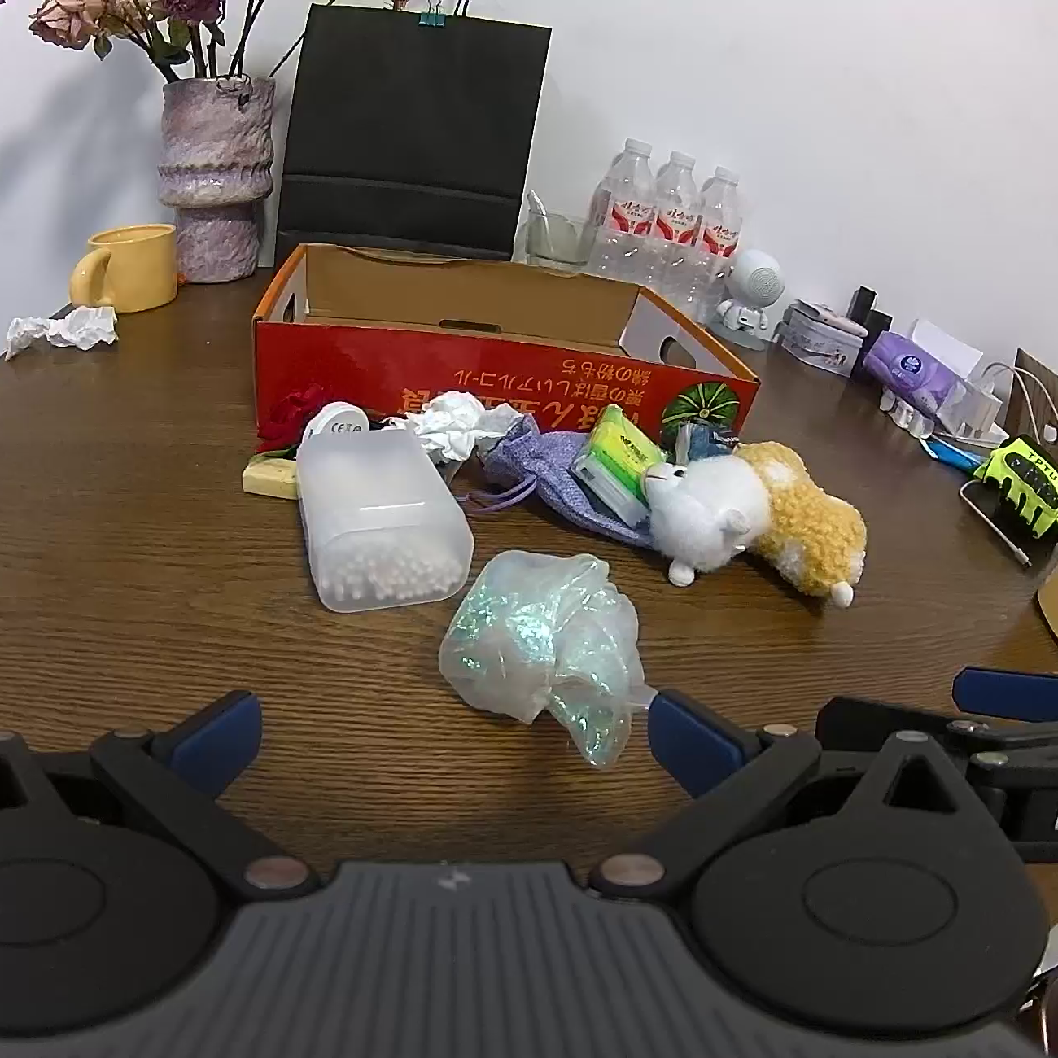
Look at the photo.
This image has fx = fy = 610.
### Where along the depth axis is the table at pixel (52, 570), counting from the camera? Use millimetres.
238 millimetres

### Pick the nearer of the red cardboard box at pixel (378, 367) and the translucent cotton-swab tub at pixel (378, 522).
the translucent cotton-swab tub

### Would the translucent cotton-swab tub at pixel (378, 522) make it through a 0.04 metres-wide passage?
no

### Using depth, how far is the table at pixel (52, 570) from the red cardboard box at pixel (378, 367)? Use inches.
8.2 inches

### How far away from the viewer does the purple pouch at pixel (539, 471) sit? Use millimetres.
295 millimetres

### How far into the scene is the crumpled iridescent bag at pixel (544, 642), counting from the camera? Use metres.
0.184 metres

